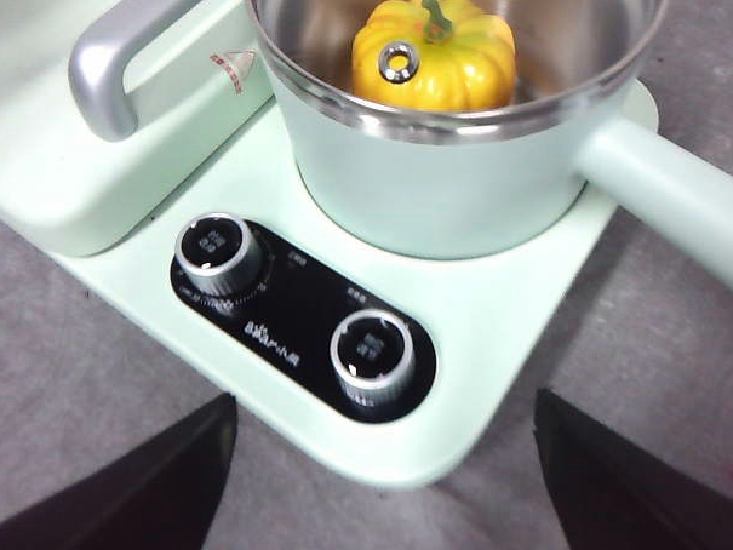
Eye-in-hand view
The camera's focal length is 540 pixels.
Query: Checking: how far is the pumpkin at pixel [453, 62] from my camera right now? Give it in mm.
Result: About 242 mm
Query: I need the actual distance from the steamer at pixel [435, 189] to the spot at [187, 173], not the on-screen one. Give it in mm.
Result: About 140 mm
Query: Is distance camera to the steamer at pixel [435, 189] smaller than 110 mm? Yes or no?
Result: No
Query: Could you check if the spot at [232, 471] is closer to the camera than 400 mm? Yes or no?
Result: Yes
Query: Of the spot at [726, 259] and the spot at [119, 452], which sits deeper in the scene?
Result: The spot at [119, 452]
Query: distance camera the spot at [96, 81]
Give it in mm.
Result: About 234 mm
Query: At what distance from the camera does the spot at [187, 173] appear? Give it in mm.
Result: About 281 mm
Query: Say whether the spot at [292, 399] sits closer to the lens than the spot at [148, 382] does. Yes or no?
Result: Yes
